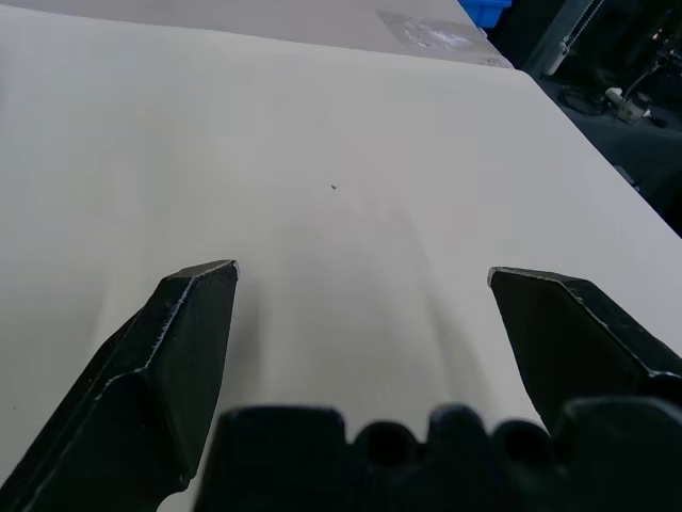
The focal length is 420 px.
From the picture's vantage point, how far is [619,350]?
6.2 cm

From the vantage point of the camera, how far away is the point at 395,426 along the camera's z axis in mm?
58

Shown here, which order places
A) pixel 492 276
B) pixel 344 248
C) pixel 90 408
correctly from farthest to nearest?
1. pixel 344 248
2. pixel 492 276
3. pixel 90 408

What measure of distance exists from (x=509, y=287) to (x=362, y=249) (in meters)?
0.076

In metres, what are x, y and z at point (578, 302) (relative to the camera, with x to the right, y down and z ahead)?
(0.041, 0.008, 0.071)

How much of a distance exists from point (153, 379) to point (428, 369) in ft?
0.321

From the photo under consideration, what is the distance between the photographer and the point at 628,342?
0.205 feet

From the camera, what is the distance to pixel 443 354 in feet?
0.466

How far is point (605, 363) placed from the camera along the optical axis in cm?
6.4

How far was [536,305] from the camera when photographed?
8.3 cm

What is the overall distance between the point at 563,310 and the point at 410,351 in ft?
0.236

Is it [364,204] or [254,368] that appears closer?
[254,368]

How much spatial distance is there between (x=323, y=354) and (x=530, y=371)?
6.4cm

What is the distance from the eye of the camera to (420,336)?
14.5cm

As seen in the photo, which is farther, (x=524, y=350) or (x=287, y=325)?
(x=287, y=325)

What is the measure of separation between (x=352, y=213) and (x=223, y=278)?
0.093m

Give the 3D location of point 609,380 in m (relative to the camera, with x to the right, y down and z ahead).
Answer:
(0.042, 0.019, 0.064)

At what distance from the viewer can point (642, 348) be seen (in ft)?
0.203

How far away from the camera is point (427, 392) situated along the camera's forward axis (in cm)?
13.0

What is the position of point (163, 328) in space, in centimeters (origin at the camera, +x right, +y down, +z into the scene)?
(-2.7, 1.1, 6.5)

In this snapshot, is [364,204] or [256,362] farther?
[364,204]

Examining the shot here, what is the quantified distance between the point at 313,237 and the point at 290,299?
3.1cm

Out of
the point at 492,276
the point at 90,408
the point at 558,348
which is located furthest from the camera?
the point at 492,276
